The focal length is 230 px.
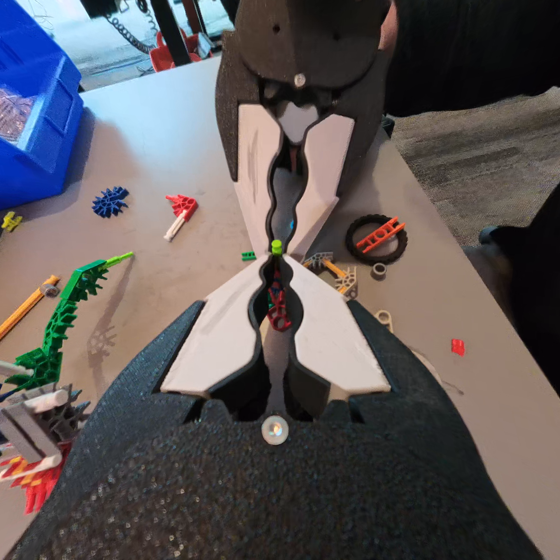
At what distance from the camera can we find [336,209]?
20.6 centimetres

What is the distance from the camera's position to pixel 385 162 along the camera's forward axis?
0.222 m

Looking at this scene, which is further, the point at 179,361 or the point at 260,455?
the point at 179,361

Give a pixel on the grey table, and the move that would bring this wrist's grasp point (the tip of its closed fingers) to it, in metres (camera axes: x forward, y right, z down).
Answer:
[169,127], offset (0.140, -0.137, -0.174)

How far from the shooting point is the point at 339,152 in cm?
13.3

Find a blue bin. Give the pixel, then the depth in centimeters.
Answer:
(30, 121), 23.4 centimeters

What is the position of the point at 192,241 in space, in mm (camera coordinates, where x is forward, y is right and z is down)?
(211, -78, -35)

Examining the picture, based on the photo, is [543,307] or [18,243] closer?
[543,307]

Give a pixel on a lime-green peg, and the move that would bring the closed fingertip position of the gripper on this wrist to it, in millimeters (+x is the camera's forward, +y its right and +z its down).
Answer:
(276, 247), offset (-12, -2, -4)

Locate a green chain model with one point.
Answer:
[60, 318]

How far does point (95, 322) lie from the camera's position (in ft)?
0.618

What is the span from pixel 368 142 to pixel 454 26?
0.165 meters

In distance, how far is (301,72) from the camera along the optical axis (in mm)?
122

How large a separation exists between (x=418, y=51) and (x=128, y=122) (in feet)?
1.096

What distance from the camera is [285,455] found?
48 mm

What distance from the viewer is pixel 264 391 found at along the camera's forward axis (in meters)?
0.152

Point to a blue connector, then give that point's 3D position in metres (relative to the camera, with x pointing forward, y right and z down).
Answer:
(110, 201), at (0.241, -0.174, -0.080)

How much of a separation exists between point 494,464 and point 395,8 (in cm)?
30.9

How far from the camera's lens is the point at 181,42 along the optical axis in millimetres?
1091

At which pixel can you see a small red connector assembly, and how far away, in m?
(278,306), 0.166 m

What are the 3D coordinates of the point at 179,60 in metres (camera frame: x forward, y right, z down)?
(1.139, -0.487, -1.062)

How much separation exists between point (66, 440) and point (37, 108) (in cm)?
32.3

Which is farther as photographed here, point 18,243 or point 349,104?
point 18,243
